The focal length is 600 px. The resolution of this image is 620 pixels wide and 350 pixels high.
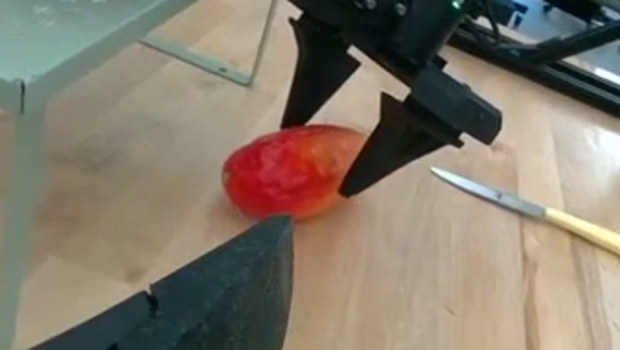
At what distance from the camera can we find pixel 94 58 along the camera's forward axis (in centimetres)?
23.3

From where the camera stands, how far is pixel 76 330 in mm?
71

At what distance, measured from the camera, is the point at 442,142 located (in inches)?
14.16

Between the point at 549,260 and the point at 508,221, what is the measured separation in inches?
1.84

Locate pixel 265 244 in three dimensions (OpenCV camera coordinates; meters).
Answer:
(-0.006, 0.010, 0.094)

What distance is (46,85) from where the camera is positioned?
0.686 ft

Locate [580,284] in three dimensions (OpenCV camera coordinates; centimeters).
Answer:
(21.1, 8.6, 44.6)

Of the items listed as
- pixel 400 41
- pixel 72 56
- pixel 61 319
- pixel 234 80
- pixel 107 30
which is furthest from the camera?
pixel 234 80

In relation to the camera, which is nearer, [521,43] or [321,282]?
[321,282]

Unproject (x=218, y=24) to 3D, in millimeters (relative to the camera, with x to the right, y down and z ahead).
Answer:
(-90, -150, 606)

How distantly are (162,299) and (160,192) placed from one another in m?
0.333

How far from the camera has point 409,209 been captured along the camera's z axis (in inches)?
18.17

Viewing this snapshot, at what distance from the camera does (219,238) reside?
1.260ft

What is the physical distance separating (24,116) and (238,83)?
1.091 ft

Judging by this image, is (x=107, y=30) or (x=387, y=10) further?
(x=387, y=10)

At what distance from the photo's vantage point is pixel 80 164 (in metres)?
0.401

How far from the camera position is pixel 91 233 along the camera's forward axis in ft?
1.182

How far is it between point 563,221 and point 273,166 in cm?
27.1

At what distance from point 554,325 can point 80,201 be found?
318 mm

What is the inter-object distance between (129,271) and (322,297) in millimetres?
109

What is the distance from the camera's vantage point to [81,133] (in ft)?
1.395

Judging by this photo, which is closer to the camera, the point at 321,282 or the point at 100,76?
the point at 321,282

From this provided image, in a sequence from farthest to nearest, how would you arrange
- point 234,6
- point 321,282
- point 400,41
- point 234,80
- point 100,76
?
point 234,6
point 234,80
point 100,76
point 321,282
point 400,41
